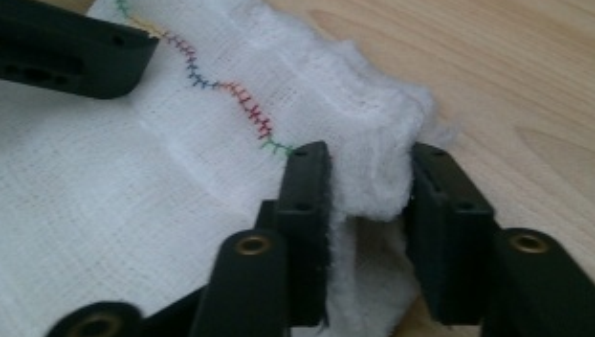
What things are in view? white cloth with colourful stitching, black gripper parts, wooden surface
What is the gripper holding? the edge of a white cloth
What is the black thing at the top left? part of another black gripper
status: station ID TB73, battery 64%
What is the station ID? TB73
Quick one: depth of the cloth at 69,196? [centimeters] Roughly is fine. 10 cm
